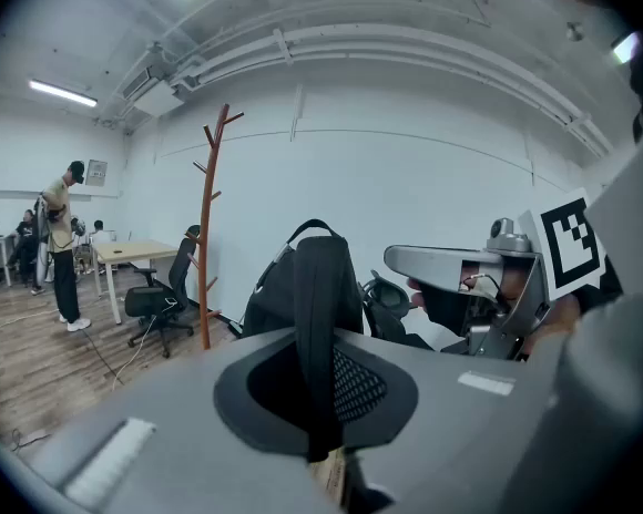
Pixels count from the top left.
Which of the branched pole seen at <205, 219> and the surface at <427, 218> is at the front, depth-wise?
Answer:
The branched pole seen at <205, 219>
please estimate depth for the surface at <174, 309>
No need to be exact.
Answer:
1.2 m
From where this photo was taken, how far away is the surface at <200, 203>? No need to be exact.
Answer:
1.7 m
